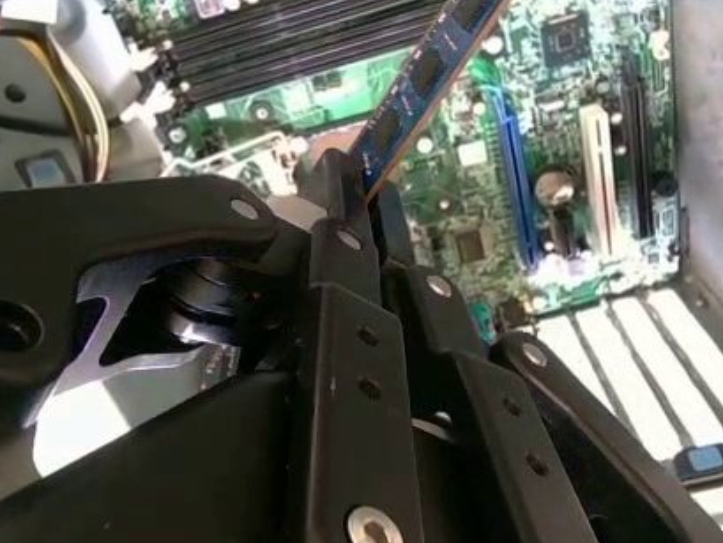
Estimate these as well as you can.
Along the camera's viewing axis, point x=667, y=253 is 397 mm out.
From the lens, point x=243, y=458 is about 74 mm away.
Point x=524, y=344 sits 121 mm from the camera.
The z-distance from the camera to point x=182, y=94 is 319 mm.
